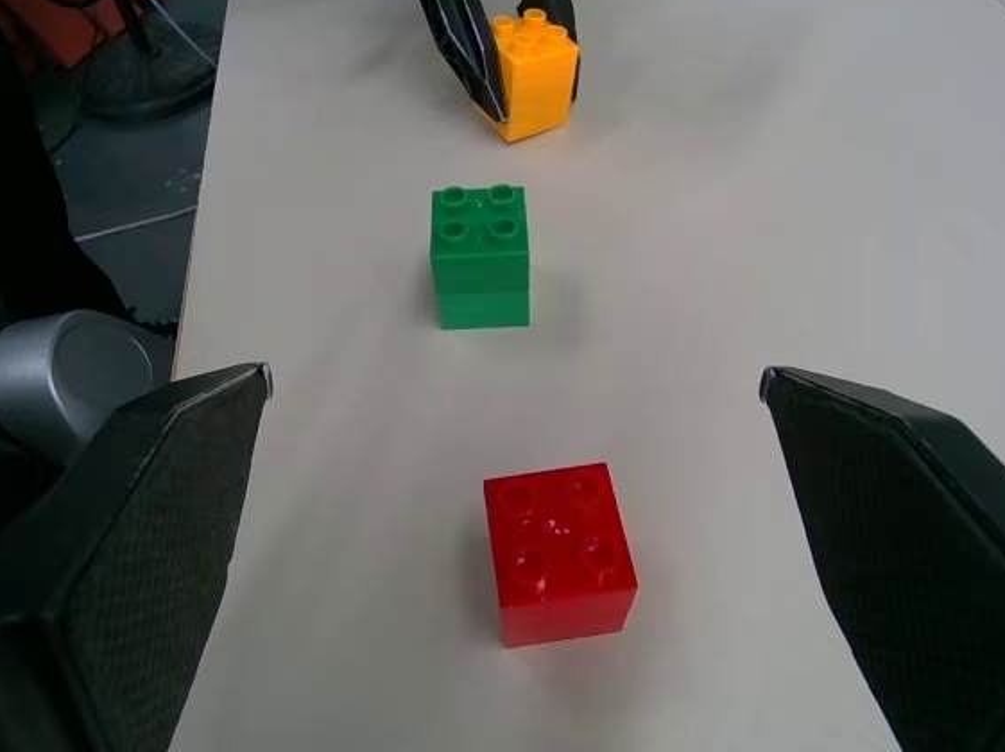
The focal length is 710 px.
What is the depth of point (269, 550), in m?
0.194
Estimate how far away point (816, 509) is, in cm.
8.7
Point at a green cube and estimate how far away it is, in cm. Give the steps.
Pixel: (481, 256)
Endpoints: (480, 188), (480, 328)
Size in pixels = 328 - 188 = 140 px
Actual size ≈ 4.6 cm
Distance = focal length * actual size / size in pixels = 710 * 4.6 / 140 = 23.3 cm
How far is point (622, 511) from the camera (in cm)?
19.4
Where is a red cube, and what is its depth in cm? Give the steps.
Pixel: (559, 552)
Endpoints: (494, 564), (627, 544)
Size in pixels = sqrt((627 - 494)^2 + (564 - 544)^2) = 134 px
Actual size ≈ 3.0 cm
Distance = focal length * actual size / size in pixels = 710 * 3.0 / 134 = 15.9 cm
